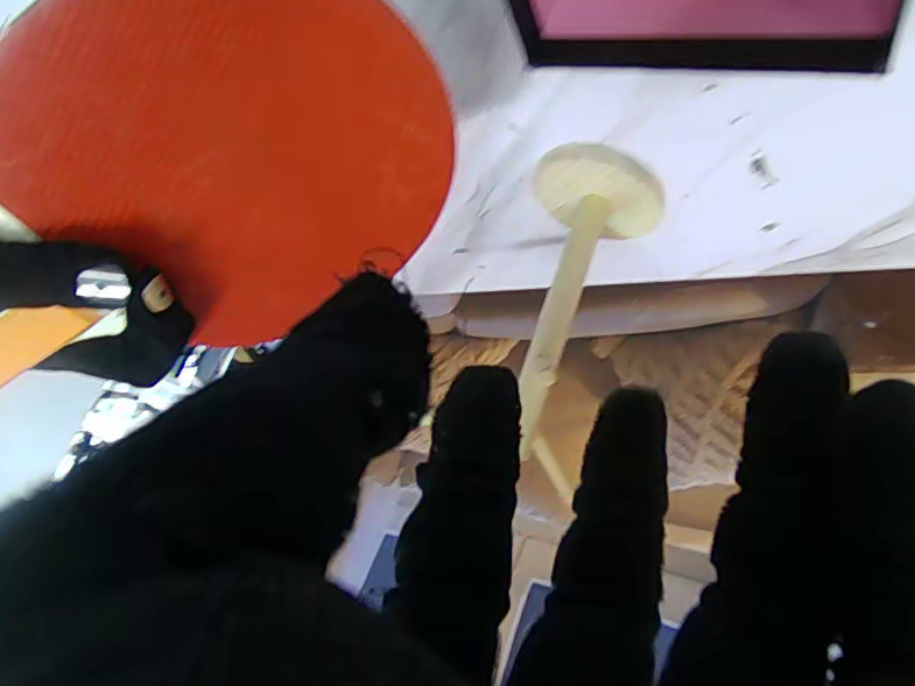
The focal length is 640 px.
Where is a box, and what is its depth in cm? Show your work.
Position in the image: (703, 50)
Endpoints: (515, 22), (899, 22)
Apparent size = 899 - 515 = 384 px
Actual size ~ 12.9 cm
Depth = focal length * actual size / apparent size = 640 * 12.9 / 384 = 21.5 cm
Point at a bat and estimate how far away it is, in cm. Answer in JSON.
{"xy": [201, 146], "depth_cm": 21.1}
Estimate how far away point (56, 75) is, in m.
0.18
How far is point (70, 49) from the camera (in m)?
0.18
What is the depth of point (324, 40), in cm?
20.8
